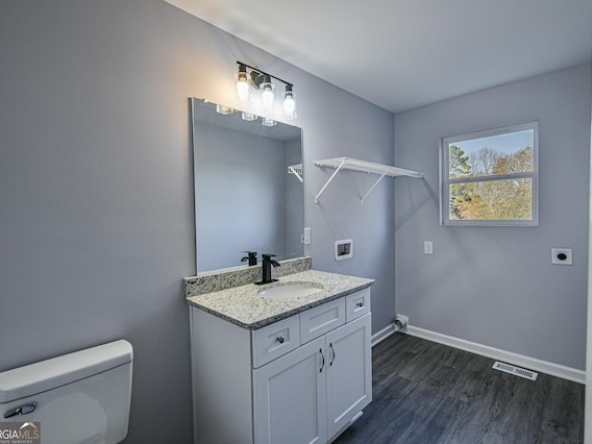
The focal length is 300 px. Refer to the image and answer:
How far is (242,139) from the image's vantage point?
1.93 meters

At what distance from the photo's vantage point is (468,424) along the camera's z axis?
1.86 meters

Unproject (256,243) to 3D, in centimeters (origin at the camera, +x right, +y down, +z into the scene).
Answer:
(-26, 15, 203)

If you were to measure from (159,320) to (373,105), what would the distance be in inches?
105

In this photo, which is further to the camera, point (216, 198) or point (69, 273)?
point (216, 198)

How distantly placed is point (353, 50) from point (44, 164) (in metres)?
1.88

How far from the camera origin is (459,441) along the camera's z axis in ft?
5.69

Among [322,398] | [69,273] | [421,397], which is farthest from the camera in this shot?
[421,397]

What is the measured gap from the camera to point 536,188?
241cm

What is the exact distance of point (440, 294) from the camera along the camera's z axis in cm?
294

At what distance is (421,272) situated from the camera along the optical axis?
10.1 feet

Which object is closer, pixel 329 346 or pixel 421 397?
pixel 329 346

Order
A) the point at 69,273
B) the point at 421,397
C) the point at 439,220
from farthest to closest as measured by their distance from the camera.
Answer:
the point at 439,220 > the point at 421,397 > the point at 69,273

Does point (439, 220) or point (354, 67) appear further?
point (439, 220)

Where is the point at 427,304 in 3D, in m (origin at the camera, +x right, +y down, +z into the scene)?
(1.37, 0.86, 3.02)

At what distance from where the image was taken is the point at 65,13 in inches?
51.1

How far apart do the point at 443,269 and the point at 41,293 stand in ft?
9.93

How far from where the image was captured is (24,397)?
1087mm

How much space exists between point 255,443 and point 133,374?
683mm

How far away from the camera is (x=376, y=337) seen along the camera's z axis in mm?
2972

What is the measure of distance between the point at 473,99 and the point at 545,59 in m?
0.62

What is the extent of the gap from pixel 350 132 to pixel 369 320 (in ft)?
5.41

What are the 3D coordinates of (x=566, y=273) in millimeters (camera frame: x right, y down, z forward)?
(2152, 410, 2271)
